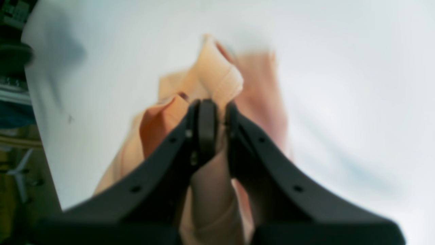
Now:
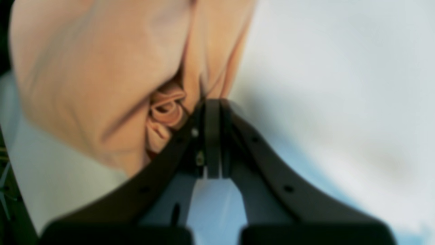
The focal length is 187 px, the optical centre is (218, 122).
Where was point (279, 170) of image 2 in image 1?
on the gripper
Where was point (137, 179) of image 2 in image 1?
on the gripper
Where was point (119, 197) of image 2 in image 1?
on the gripper
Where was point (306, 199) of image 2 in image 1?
on the gripper
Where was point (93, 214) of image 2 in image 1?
on the gripper
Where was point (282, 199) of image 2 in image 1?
on the gripper
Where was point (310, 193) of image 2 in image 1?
on the gripper
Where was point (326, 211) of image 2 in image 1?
on the gripper
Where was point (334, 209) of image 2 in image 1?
on the gripper
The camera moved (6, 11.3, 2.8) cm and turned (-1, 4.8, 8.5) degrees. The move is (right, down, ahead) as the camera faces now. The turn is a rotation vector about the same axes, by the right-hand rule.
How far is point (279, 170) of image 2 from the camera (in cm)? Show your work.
Same point in image 1: it moves with the camera, so can't triangulate
Depth ≈ 6.7 cm
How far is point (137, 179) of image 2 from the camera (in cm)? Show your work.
Same point in image 1: it moves with the camera, so can't triangulate
Depth ≈ 6.3 cm
